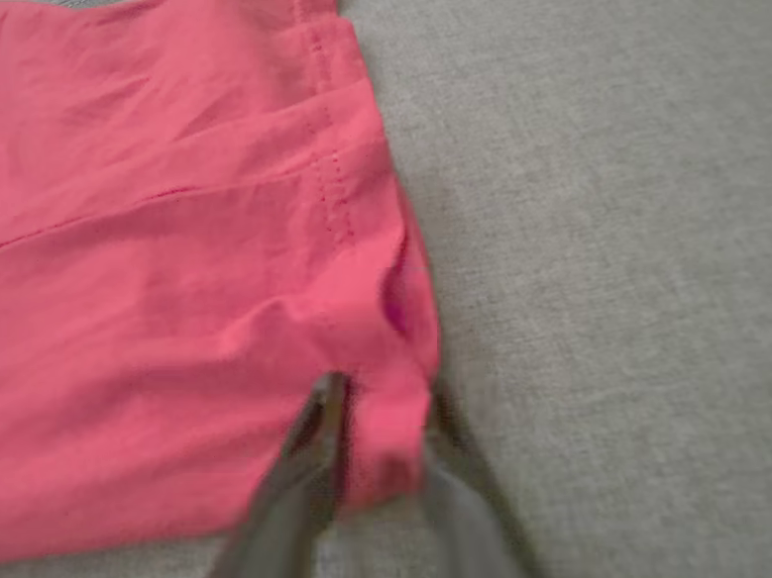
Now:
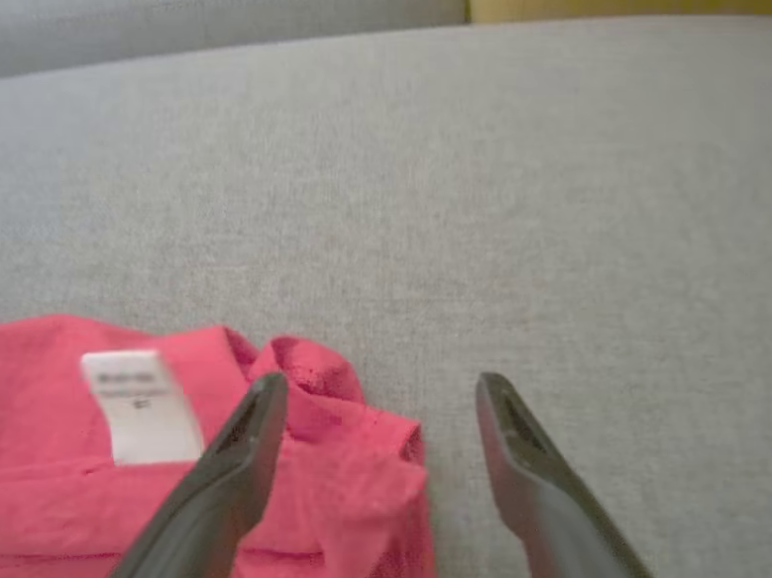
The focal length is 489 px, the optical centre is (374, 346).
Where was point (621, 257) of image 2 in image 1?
out of view
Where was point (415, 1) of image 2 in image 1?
out of view
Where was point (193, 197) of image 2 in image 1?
hidden
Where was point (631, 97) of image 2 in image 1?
out of view
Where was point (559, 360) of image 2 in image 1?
[678, 75]
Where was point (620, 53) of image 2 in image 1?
out of view
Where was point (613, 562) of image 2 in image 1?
on the gripper
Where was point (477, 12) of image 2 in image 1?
out of view
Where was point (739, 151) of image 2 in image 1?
out of view
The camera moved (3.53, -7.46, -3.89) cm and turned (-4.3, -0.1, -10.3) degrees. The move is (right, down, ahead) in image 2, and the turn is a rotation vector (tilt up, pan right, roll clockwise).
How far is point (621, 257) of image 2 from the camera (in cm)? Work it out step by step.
In image 1: out of view, so can't triangulate
Depth by eye ≈ 18.5 cm
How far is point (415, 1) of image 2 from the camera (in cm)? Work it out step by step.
In image 1: out of view, so can't triangulate
Depth by eye ≈ 42.6 cm
